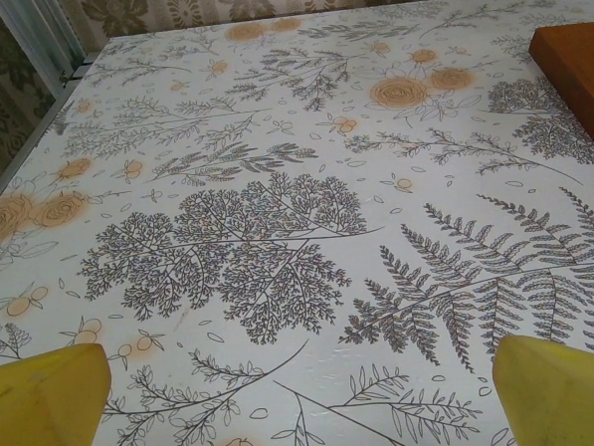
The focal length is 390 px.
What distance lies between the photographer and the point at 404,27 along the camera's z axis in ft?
1.129

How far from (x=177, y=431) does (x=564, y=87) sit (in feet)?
0.974

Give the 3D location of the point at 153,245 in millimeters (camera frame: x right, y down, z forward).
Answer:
(-80, 12, 214)

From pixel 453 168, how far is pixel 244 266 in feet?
0.434

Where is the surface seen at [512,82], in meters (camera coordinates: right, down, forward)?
(0.153, -0.100, 0.272)

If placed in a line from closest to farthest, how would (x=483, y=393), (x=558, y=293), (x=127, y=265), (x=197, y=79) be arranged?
(x=483, y=393) < (x=558, y=293) < (x=127, y=265) < (x=197, y=79)

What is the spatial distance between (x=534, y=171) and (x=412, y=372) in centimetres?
13.8

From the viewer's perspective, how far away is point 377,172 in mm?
230

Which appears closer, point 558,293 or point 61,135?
point 558,293

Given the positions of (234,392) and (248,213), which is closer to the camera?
(234,392)

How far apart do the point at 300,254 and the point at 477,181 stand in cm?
10.8

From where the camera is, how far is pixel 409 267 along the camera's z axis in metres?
0.187

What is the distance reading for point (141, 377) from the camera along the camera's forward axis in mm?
167

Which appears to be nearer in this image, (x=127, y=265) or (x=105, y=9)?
(x=127, y=265)

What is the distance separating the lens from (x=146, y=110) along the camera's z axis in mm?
305

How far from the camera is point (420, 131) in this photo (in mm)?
250

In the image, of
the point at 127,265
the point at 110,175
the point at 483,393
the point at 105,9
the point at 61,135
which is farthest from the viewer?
the point at 105,9

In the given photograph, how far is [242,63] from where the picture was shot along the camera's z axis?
33.6cm

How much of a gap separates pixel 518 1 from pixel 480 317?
1.081ft

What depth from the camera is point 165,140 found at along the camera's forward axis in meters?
0.275

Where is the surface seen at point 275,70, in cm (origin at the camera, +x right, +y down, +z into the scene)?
(-1.8, -12.8, 32.1)

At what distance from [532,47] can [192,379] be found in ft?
1.055

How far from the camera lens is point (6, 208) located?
24.8 centimetres
